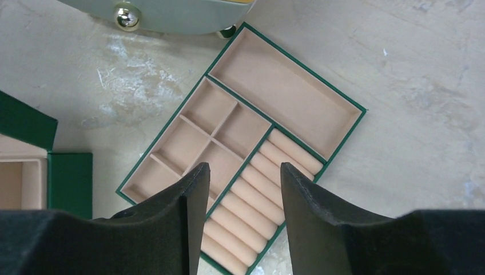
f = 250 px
<question>From the camera's view, which way, right or left, would the box lid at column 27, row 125 need to slide to meet the gripper?
(a) left (b) right</question>
<answer>b</answer>
<question>Rotating the image by a half turn, which half holds the box lid, left or right?
(a) right (b) left</question>
<answer>a</answer>
